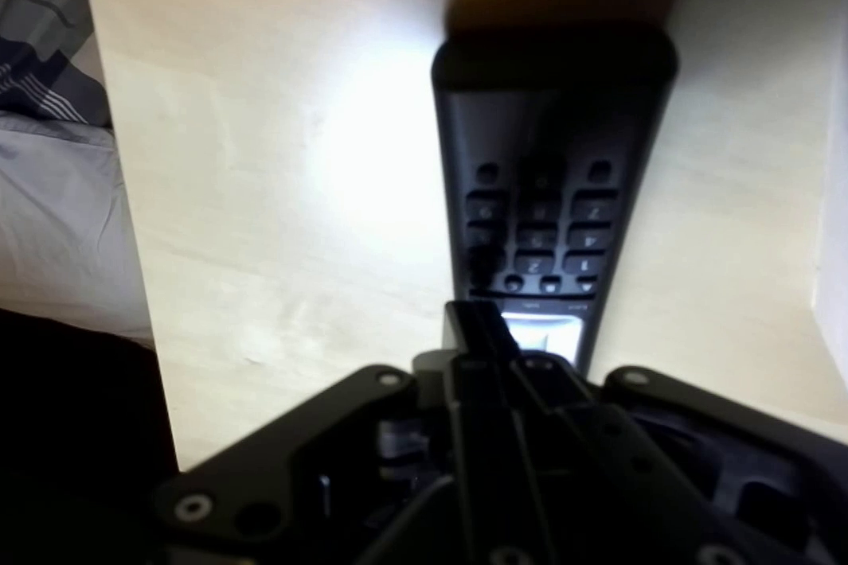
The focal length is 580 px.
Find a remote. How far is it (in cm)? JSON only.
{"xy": [549, 92], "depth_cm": 12.3}
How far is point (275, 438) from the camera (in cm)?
10.0
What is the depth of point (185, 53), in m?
0.161
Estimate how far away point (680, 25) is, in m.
0.131
